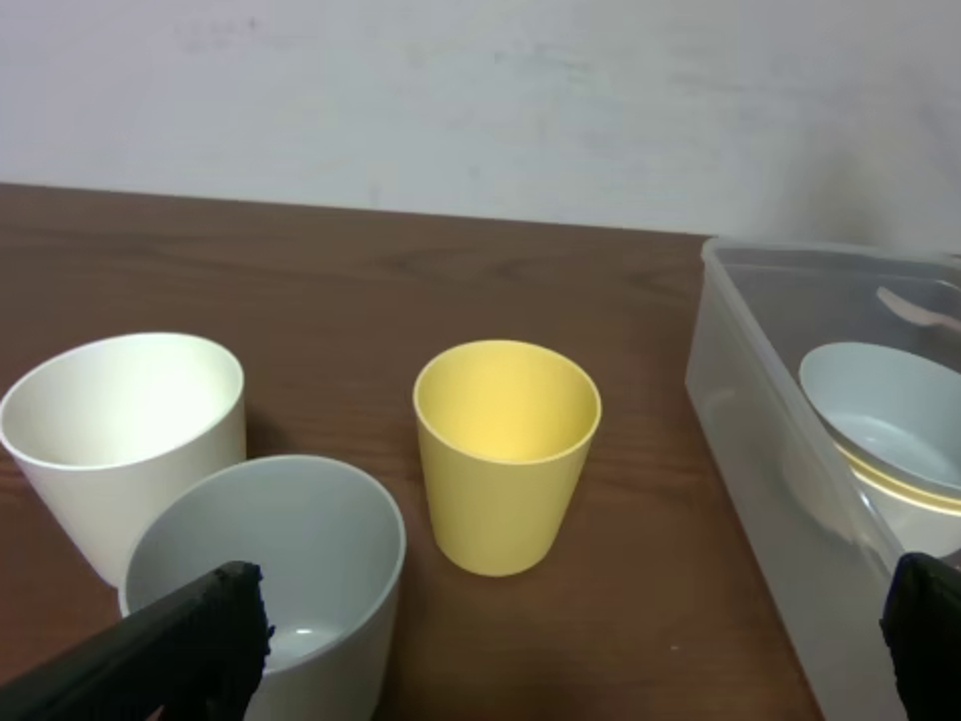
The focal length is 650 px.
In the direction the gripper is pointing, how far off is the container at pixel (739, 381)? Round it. 8 inches
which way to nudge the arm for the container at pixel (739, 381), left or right Right
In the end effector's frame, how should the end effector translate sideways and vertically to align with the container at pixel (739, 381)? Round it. Right 3 inches and down 3 inches
